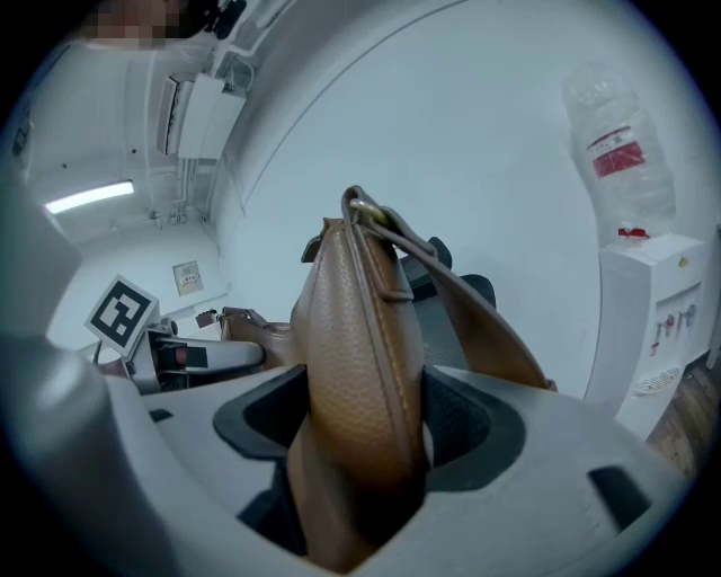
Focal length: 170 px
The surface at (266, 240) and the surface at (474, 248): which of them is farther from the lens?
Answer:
surface at (266, 240)
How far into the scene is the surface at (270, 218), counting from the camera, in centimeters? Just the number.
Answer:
125.9
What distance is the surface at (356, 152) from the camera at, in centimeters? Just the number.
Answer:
69.9
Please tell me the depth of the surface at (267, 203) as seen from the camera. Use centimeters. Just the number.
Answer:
124.1
